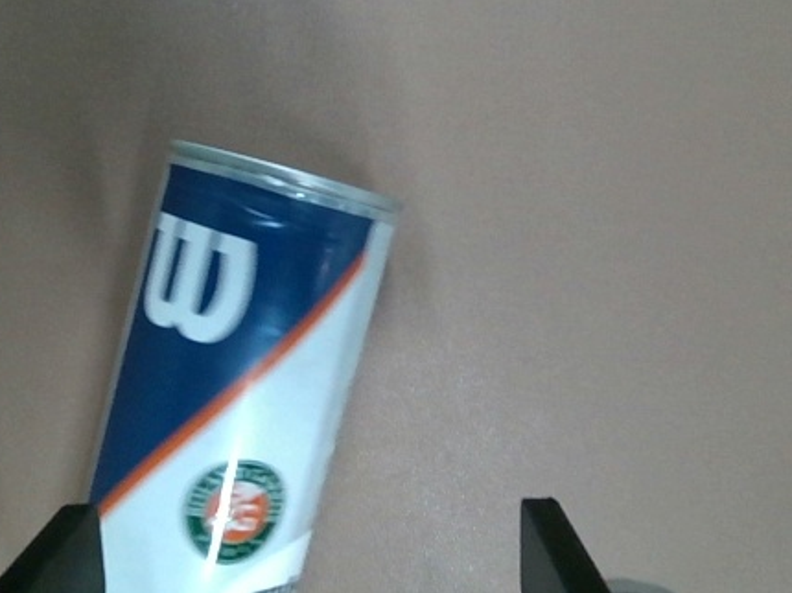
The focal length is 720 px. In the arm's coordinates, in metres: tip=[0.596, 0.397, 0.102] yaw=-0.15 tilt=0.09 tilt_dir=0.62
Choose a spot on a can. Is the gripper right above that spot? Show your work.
Can: at (247, 424)
Going straight down, the gripper lands at: (312, 466)
Gap right in the picture ≈ -0.017 m
Gap up in the picture ≈ 0.015 m
Picture right, in the arm's axes = (cos(yaw), sin(yaw)) = (cos(-0.15), sin(-0.15)) = (0.989, -0.149)
Picture up, in the arm's axes = (-sin(yaw), cos(yaw)) = (0.149, 0.989)
Move = gap right × picture right + gap up × picture up = -0.017 × (0.989, -0.149) + 0.015 × (0.149, 0.989) = (-0.015, 0.017) m
New position = tip + move = (0.596, 0.397) + (-0.015, 0.017) = (0.581, 0.414) m
Distance to move = √((-0.015)² + 0.017²) = 0.023 m
Lined up (within 0.02 m)? 0.023 ≥ 0.02, so no
